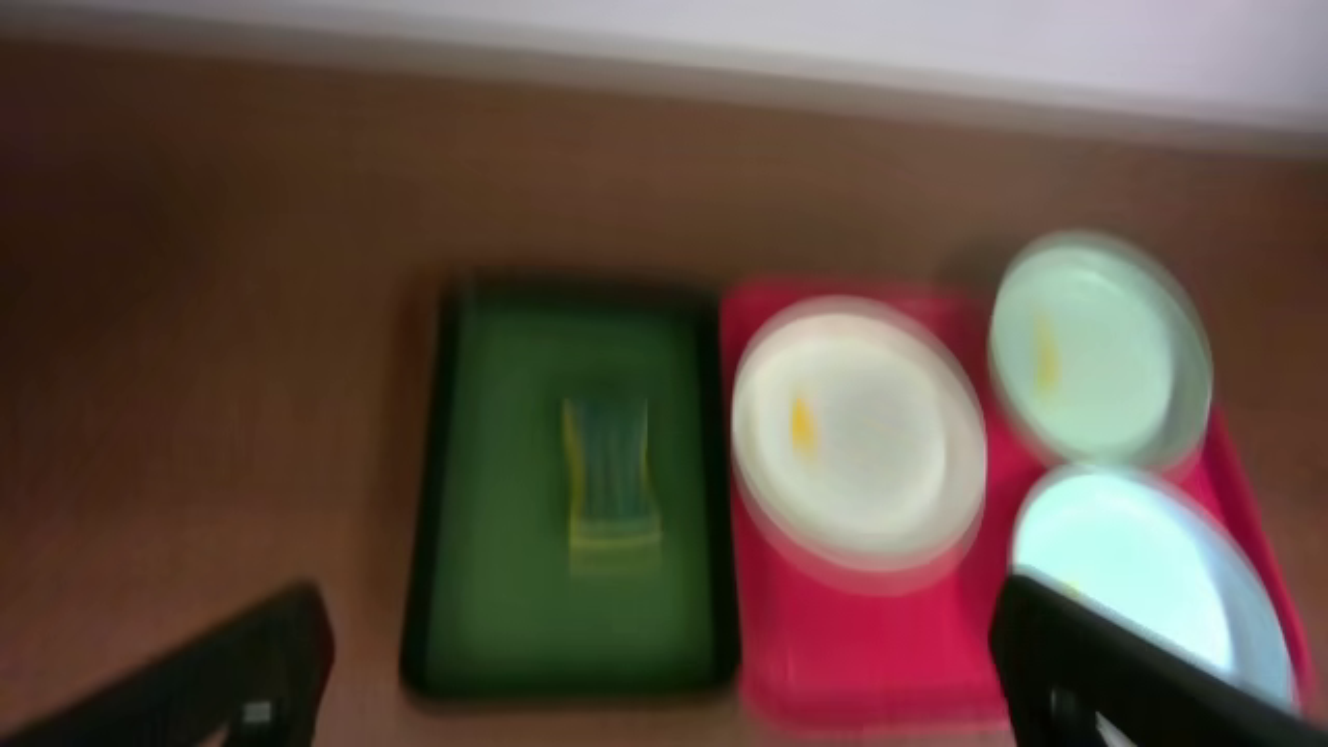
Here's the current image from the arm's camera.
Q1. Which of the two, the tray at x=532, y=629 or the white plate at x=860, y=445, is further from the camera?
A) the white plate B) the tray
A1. A

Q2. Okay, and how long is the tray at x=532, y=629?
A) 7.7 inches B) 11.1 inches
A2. B

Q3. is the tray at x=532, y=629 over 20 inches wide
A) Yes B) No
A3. B

